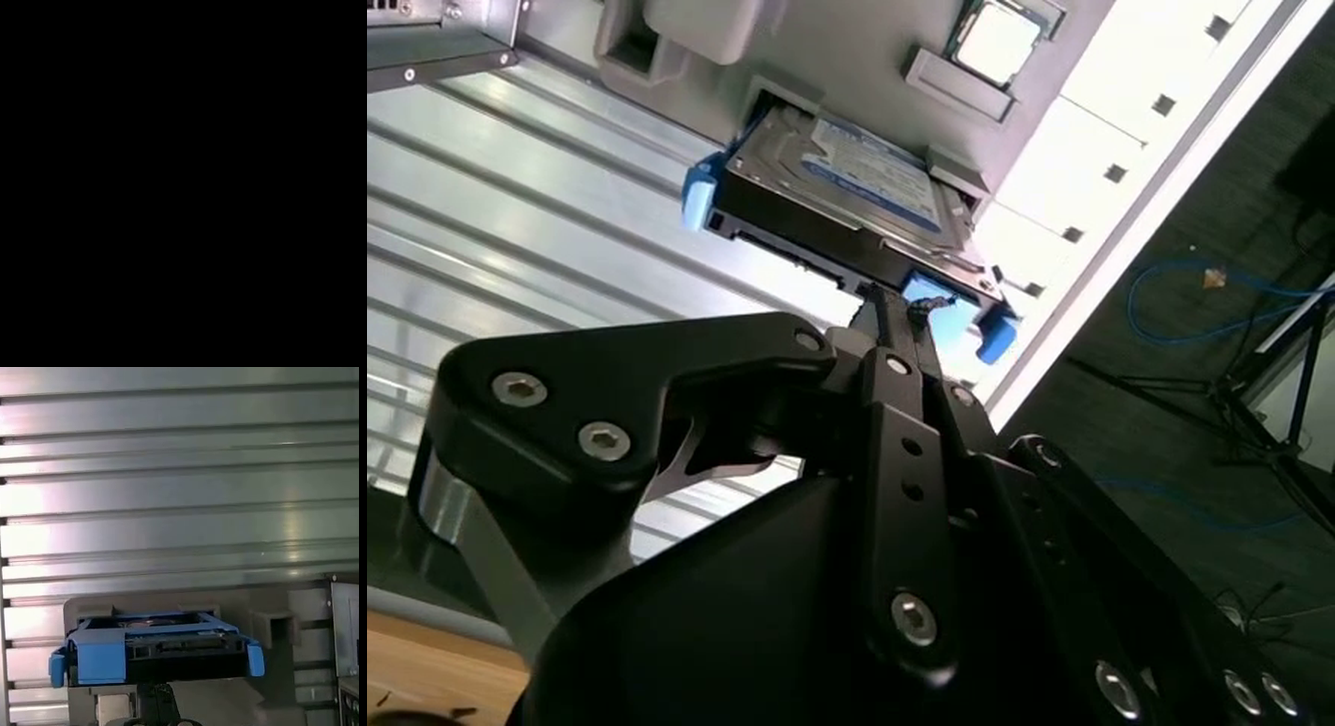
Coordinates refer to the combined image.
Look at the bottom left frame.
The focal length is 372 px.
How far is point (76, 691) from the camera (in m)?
0.348
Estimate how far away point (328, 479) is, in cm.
36.9
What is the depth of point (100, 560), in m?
0.362
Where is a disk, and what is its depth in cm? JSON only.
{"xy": [156, 653], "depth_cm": 20.7}
